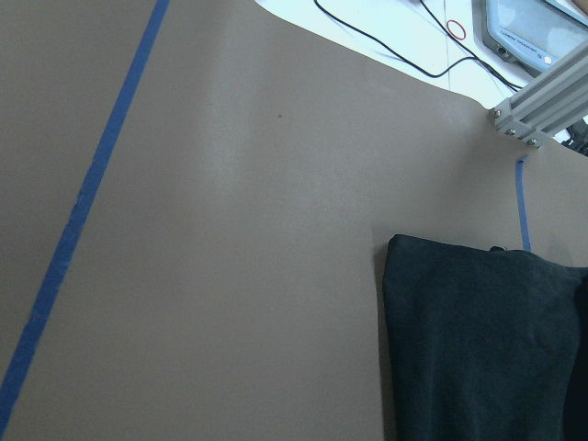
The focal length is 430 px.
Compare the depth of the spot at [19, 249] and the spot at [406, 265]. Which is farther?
spot at [406, 265]
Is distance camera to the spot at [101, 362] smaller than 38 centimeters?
Yes
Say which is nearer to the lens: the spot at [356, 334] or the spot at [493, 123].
spot at [356, 334]
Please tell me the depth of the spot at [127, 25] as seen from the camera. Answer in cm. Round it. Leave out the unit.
35
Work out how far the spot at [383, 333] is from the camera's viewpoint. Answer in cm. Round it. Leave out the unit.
33
